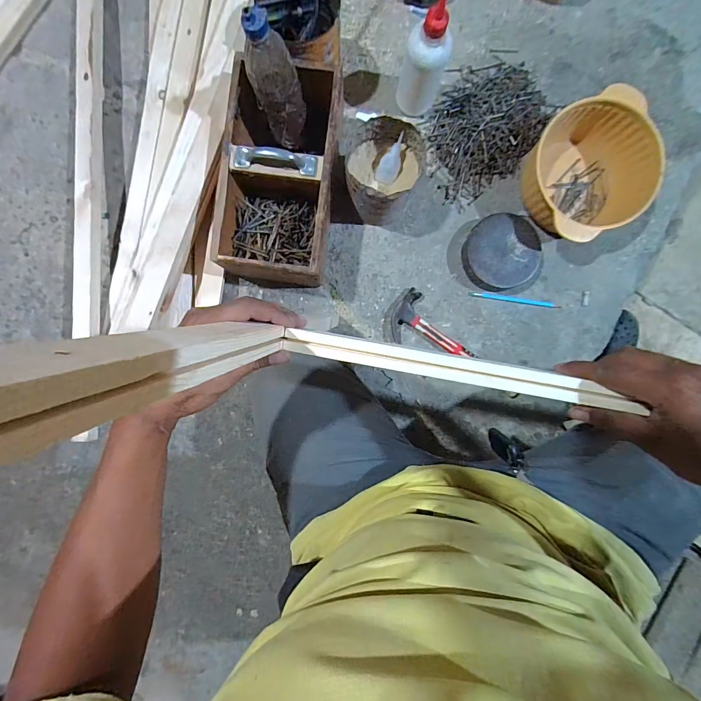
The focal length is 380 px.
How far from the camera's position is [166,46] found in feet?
2.27

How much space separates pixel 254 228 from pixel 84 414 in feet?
1.97

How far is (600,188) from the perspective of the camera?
736 millimetres

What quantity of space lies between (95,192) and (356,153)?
468 mm

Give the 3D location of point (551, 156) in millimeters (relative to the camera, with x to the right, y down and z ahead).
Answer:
(384, -371, 721)

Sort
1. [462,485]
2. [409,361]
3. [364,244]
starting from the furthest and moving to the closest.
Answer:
[364,244] > [462,485] > [409,361]

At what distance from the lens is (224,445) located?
742mm

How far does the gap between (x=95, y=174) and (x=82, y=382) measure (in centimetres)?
75.2

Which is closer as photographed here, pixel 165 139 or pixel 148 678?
pixel 165 139

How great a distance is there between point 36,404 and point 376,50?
89.0 cm

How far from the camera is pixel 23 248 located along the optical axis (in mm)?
742

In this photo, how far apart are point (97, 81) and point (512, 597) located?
38.40 inches

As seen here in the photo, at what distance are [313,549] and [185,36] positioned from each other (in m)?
0.88

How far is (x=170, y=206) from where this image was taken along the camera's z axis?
659 millimetres

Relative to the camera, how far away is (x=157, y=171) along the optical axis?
2.236 feet

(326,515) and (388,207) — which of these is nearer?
(326,515)

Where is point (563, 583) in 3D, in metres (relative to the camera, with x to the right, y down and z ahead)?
(0.159, 0.174, 0.282)

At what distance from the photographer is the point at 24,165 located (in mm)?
741

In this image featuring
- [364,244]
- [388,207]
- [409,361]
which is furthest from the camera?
[364,244]

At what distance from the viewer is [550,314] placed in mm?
735

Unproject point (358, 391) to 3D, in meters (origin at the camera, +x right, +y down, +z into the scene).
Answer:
(0.012, 0.063, 0.576)

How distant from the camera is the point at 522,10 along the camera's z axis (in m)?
0.74

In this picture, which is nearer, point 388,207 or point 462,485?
point 462,485
